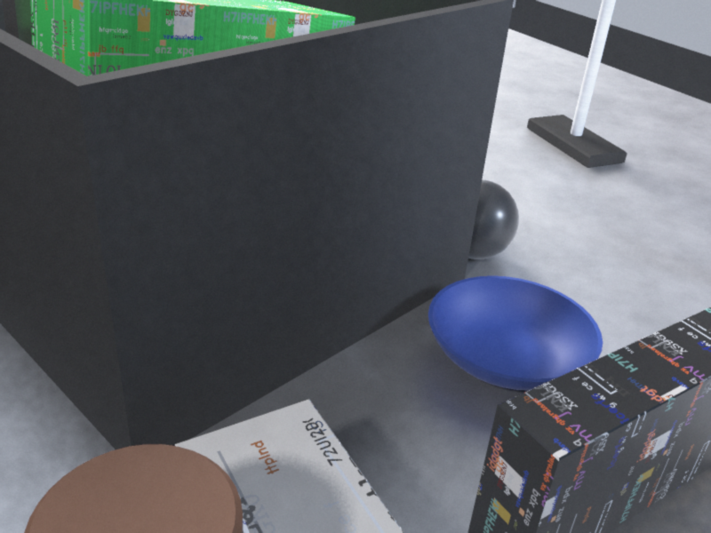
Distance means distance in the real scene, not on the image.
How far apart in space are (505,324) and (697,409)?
7.01 inches

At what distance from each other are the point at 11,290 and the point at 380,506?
28.5 cm

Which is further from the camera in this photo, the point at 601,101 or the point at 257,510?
the point at 601,101

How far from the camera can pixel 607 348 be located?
1.709 ft

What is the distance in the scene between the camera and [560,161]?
0.801 metres

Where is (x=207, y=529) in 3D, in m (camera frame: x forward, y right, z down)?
(0.205, -0.042, 0.075)

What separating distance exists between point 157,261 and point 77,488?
0.494 ft

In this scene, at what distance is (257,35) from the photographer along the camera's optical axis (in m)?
0.421

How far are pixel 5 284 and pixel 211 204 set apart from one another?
18.5cm

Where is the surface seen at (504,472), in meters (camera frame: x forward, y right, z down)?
(0.338, 0.070, 0.097)

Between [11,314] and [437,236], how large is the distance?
0.972ft

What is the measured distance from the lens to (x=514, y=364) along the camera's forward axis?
493mm

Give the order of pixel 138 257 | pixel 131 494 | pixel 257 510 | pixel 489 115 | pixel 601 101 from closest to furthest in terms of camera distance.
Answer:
pixel 131 494
pixel 257 510
pixel 138 257
pixel 489 115
pixel 601 101

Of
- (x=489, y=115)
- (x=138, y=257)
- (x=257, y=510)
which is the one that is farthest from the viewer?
(x=489, y=115)

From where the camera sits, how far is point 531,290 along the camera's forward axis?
0.534 metres

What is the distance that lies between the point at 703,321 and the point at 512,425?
0.479ft

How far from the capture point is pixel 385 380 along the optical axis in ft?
1.563

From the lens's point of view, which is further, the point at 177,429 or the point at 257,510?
the point at 177,429

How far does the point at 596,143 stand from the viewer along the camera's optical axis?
2.666 ft

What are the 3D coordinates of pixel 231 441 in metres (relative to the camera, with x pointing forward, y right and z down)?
(0.324, -0.056, 0.079)

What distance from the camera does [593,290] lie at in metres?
0.584

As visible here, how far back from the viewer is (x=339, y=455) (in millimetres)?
321
